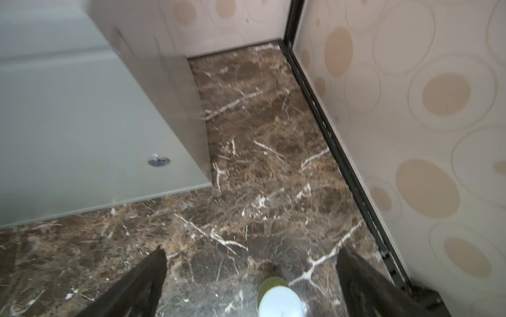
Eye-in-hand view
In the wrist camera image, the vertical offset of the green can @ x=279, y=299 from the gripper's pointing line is 235 millimetres down.
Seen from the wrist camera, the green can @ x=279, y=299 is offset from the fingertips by 45 millimetres to the right.
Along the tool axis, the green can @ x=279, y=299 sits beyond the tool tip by 97 millimetres.
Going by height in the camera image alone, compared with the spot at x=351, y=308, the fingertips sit higher.
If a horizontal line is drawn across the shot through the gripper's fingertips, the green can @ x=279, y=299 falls below it.
